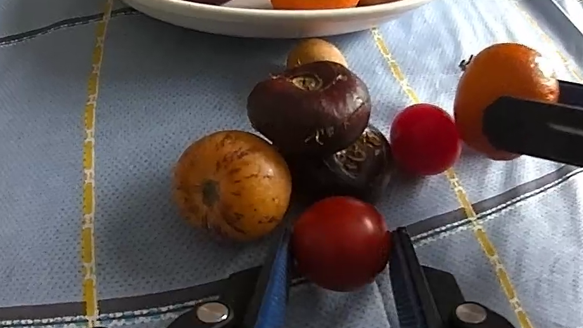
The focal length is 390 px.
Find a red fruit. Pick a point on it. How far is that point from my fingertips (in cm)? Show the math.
Where the fingertips would meet: at (339, 246), depth ≈ 13.1 cm
Red fruit: at (341, 243), depth ≈ 11.0 cm
Forward = object depth - fingertip depth = 11.0 - 13.1 = -2.1 cm
Right of the fingertips ≈ 0.1 cm
Down from the fingertips ≈ -0.6 cm
Distance = √(forward² + right² + down²) = √((-2.1)² + 0.1² + (-0.6)²) = 2.2 cm
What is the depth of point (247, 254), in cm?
13.4
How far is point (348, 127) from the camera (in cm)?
13.0
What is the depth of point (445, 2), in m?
0.273
